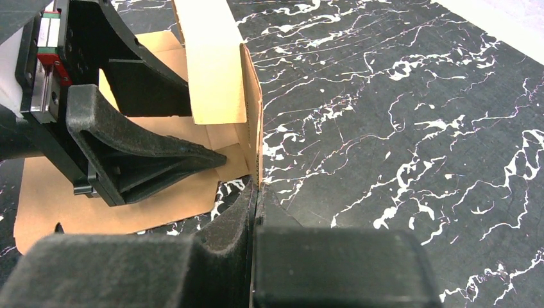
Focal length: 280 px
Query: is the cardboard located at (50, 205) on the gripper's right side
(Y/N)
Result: N
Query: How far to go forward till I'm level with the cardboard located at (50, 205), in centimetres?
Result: Roughly 3.4 cm ahead of the tips.
